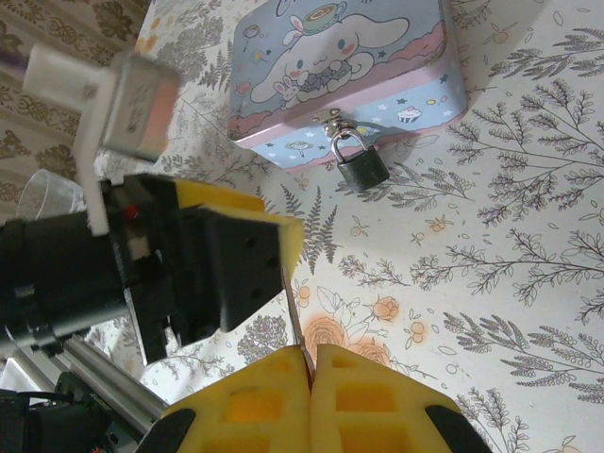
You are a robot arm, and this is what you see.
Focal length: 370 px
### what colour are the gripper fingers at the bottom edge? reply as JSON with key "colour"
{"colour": "yellow"}

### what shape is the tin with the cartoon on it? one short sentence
It's a rectangular box with rounded corners.

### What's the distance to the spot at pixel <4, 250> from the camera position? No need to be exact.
roughly 6 inches

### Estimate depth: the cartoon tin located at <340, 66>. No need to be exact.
roughly 10 inches

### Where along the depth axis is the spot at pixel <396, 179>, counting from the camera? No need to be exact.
roughly 11 inches

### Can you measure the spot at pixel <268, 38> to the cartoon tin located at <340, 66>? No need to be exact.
roughly 3 inches

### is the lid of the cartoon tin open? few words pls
No, it's shut.

